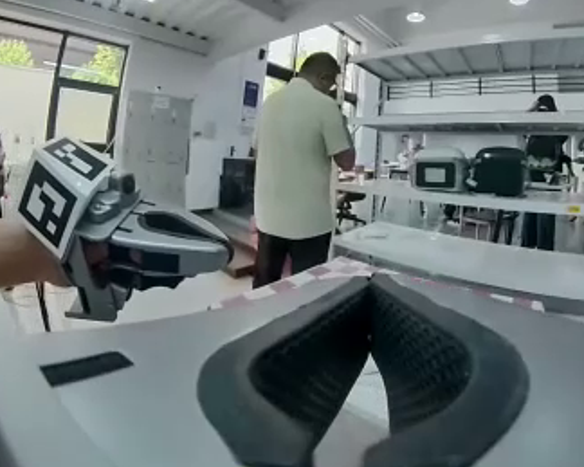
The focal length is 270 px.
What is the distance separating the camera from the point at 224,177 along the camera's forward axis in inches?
172.97

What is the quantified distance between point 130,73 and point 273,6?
7.379 ft

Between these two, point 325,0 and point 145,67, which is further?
point 145,67

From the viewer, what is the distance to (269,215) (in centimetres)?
138.0

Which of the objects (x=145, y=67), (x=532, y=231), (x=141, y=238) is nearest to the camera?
(x=141, y=238)

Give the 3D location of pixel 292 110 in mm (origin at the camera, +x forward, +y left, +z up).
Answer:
(1180, 16, 548)

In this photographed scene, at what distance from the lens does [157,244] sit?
0.773 ft

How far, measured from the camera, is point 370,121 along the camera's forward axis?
1.465 m

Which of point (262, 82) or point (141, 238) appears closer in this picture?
point (141, 238)

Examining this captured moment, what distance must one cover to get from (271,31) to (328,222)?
2786 mm

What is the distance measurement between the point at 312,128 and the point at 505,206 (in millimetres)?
996

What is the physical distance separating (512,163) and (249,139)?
4449 millimetres

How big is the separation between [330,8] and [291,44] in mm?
3177

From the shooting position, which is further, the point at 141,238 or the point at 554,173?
the point at 554,173

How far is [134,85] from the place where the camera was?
338.7cm

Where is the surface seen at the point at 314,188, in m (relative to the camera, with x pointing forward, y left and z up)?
(1.297, -0.102, 0.208)

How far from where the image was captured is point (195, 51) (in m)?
3.671

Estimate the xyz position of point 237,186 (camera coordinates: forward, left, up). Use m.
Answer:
(4.590, 0.910, 0.733)

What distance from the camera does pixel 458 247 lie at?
1.578 meters

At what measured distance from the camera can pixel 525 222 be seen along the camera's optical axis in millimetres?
2043

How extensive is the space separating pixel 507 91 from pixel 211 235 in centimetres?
678.8

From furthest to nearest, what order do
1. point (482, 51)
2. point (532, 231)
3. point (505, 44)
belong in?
point (532, 231)
point (482, 51)
point (505, 44)

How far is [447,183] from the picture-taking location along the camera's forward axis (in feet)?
4.231
